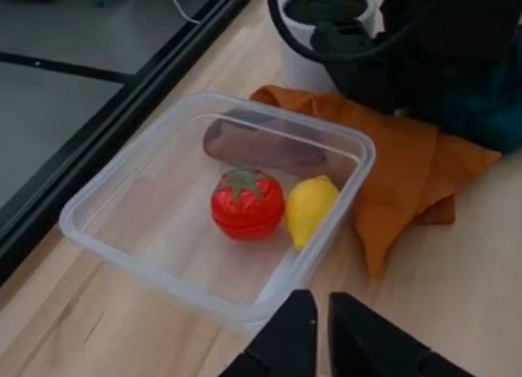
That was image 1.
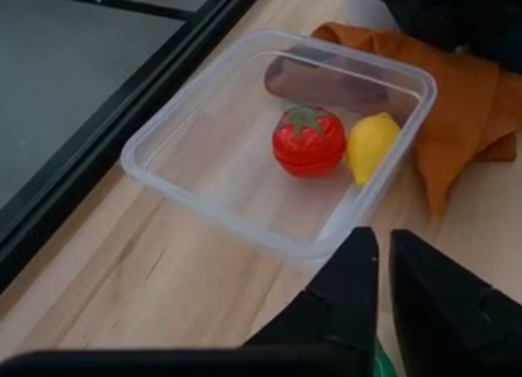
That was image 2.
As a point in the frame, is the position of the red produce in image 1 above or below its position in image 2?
below

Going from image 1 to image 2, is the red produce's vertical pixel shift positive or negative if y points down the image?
negative

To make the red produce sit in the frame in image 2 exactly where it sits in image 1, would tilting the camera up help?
yes

